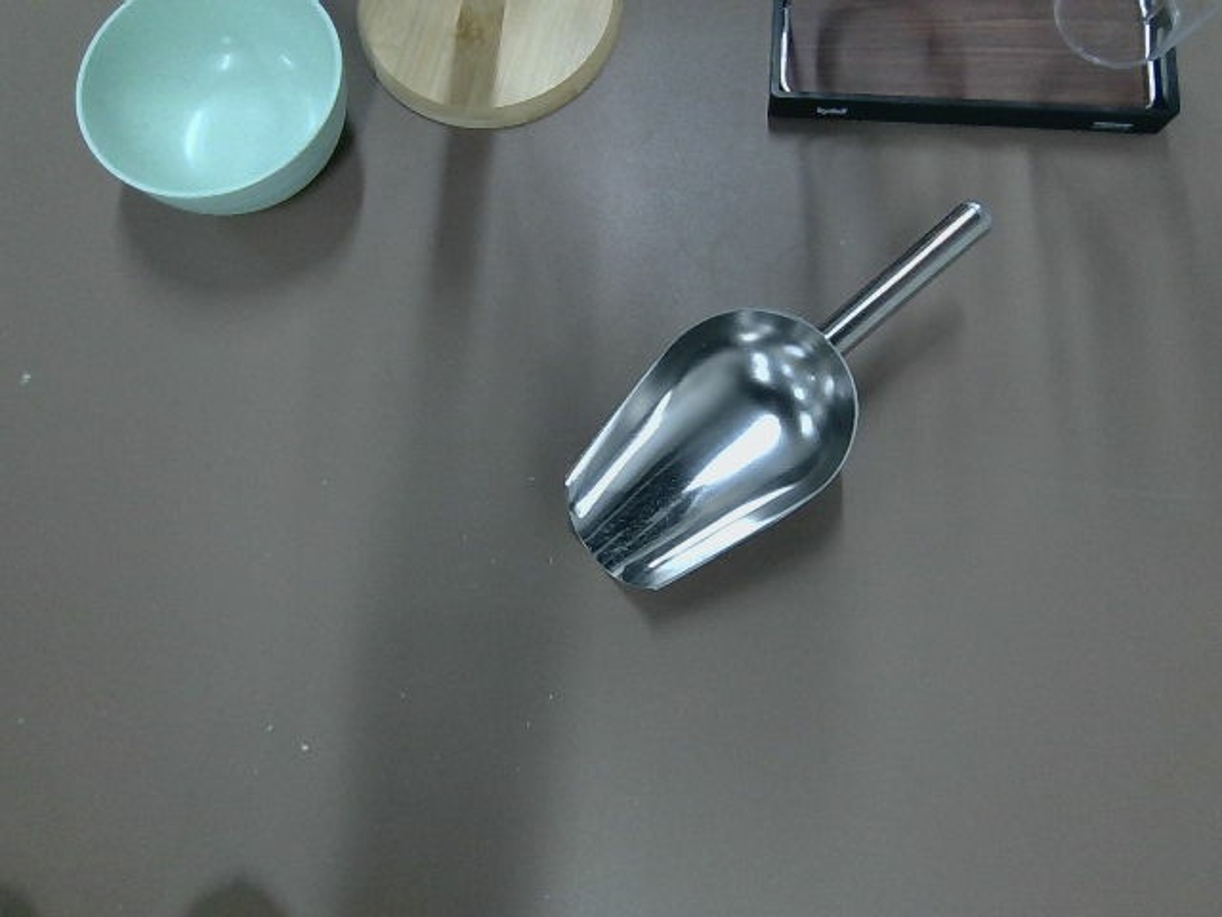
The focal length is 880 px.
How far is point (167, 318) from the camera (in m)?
0.469
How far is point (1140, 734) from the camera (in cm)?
40.1
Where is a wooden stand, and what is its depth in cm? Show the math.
Pixel: (464, 62)
Opposite edges: (371, 63), (602, 63)
Apparent size = 602 - 371 = 231 px
Actual size ≈ 12.8 cm
Depth = focal length * actual size / apparent size = 880 * 12.8 / 231 = 48.8 cm
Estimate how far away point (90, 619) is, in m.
0.434
